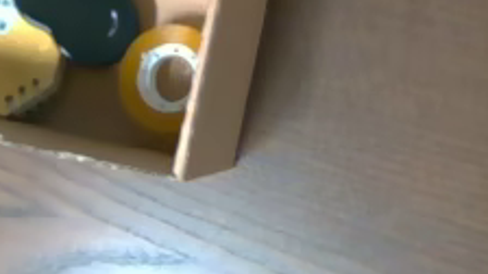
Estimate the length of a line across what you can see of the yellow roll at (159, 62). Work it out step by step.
Physical size ≈ 5.4 cm
Edges: (142, 126), (170, 25)
Apparent size = √((170 − 142)² + (126 − 25)²) = 105 px
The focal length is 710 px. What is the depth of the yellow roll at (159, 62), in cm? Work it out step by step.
Depth = focal length × physical size / apparent size = 710 × 5.4 / 105 = 36.5 cm
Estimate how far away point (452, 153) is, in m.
0.363
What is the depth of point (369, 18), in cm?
37.6
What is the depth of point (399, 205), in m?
0.363
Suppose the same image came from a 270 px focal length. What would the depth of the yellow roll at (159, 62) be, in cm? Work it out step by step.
Depth = focal length × physical size / apparent size = 270 × 5.4 / 105 = 13.9 cm
